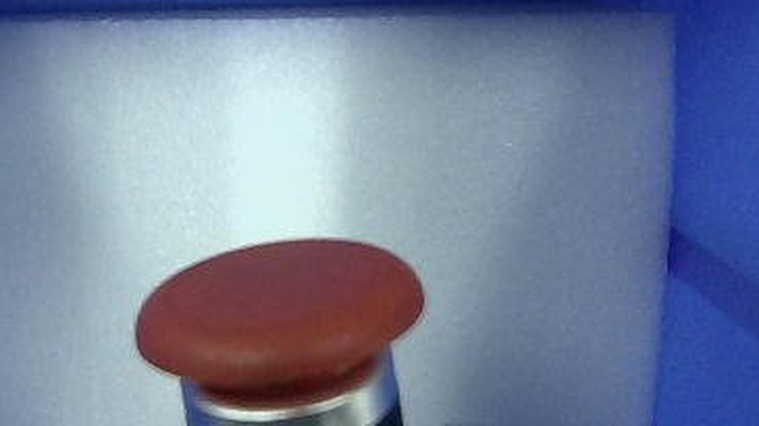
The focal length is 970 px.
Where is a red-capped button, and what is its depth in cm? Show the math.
Location: (271, 325)
Opposite edges: (138, 337), (421, 309)
Apparent size = √((421 − 138)² + (337 − 309)²) = 284 px
Actual size ≈ 4.1 cm
Depth = focal length × actual size ÷ apparent size = 970 × 4.1 ÷ 284 = 14.0 cm
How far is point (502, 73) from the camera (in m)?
0.218
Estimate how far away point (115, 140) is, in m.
0.217
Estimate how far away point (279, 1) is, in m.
0.209
